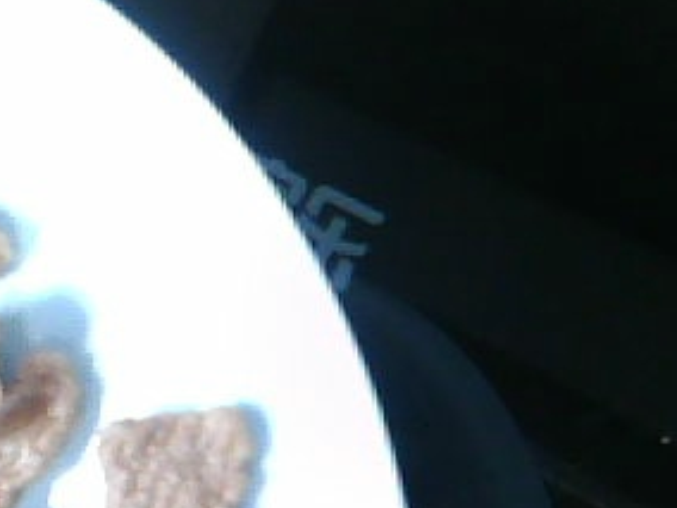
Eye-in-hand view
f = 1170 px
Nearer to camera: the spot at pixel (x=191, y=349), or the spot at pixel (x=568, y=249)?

The spot at pixel (x=191, y=349)

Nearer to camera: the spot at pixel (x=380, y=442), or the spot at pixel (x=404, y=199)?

The spot at pixel (x=380, y=442)

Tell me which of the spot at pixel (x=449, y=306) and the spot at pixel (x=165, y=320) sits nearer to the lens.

The spot at pixel (x=165, y=320)

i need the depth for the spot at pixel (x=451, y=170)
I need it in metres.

Approximately 0.193 m

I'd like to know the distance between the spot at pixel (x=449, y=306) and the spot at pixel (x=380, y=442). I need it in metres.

Approximately 0.075 m

